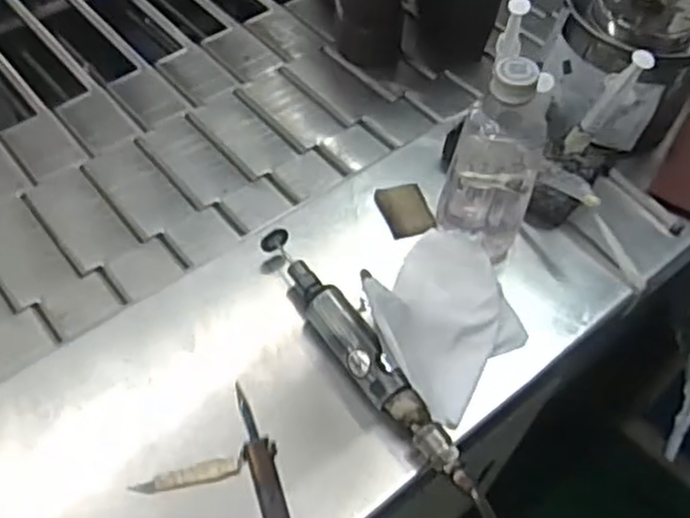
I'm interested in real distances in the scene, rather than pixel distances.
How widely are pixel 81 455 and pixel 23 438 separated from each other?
0.048 meters

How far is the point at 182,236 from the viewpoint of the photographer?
2.270 feet

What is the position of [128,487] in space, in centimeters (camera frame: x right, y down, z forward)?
(-15.0, 15.8, 49.5)

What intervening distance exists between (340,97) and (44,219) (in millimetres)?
351

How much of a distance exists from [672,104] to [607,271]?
0.191 meters

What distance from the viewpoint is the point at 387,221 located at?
0.653 meters

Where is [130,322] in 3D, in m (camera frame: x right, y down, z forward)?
(-0.177, 0.052, 0.592)

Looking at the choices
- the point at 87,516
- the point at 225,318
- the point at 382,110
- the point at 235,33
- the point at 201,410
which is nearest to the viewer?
the point at 87,516

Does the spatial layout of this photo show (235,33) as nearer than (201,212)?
No

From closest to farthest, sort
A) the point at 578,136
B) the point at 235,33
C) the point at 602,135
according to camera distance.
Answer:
the point at 578,136 < the point at 602,135 < the point at 235,33

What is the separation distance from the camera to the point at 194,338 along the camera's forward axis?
1.889 ft

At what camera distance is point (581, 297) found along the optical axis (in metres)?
0.638

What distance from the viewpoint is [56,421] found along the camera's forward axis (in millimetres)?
527

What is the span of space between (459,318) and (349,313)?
8.7cm

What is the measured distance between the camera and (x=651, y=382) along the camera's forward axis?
1.363 m

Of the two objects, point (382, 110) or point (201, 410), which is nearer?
point (201, 410)

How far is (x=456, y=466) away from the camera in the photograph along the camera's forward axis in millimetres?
500

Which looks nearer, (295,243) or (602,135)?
(295,243)

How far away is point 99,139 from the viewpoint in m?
0.770

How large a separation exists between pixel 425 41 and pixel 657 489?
0.946 metres

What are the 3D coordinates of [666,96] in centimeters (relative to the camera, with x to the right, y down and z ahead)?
(29.6, -15.0, 69.7)

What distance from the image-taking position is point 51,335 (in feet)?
2.004

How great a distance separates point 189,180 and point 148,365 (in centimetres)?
23.9
